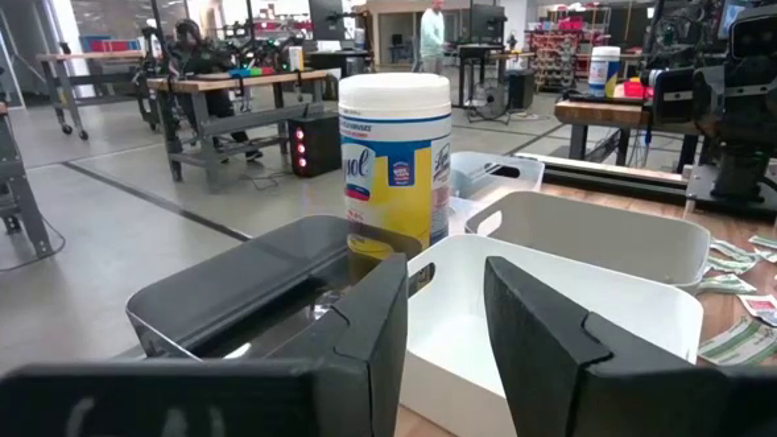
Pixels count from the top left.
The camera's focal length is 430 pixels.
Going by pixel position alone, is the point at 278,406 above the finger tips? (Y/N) N.
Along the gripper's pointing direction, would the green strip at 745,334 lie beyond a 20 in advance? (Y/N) N.
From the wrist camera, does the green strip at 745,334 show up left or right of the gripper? Right.
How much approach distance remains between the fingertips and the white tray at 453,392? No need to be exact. 4 in ahead.
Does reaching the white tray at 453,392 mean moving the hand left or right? Right!
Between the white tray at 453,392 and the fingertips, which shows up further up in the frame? The fingertips are further up in the frame.
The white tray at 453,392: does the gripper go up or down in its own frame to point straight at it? Move the gripper down.
